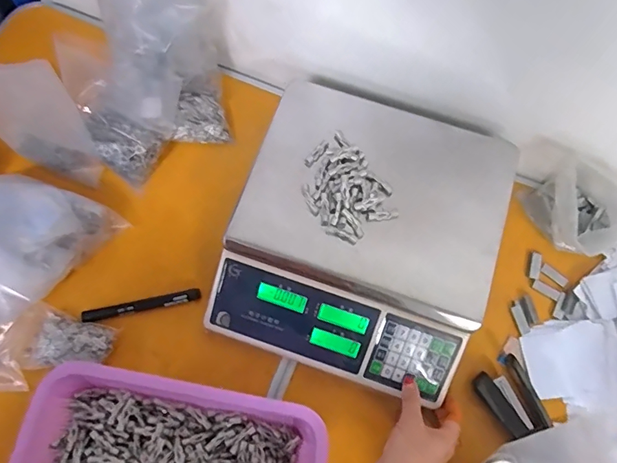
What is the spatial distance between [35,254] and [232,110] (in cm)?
30.9

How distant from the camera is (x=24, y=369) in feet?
1.73

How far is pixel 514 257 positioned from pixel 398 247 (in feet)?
0.67

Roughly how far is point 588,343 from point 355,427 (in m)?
0.30

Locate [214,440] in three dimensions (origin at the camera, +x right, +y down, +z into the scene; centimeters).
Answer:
(-10.2, 22.5, 48.9)

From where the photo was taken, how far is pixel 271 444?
50.7cm

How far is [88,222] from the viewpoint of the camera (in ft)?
1.87

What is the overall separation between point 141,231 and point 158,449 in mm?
257

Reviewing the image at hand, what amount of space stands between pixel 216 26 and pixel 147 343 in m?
0.40

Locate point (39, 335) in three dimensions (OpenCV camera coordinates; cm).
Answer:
(-31.9, 12.4, 53.6)

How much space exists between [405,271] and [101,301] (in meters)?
0.38

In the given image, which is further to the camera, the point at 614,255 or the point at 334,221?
the point at 614,255

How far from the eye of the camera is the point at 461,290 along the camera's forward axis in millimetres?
481

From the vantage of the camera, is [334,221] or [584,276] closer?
[334,221]

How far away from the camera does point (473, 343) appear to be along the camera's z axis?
557 millimetres

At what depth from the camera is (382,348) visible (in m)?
0.51

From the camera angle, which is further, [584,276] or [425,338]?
[584,276]

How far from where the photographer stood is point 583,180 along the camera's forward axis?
1.907ft

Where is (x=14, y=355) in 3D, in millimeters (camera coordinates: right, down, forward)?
(-344, 146, 530)

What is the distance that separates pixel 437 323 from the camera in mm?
488

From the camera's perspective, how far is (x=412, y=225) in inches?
19.58
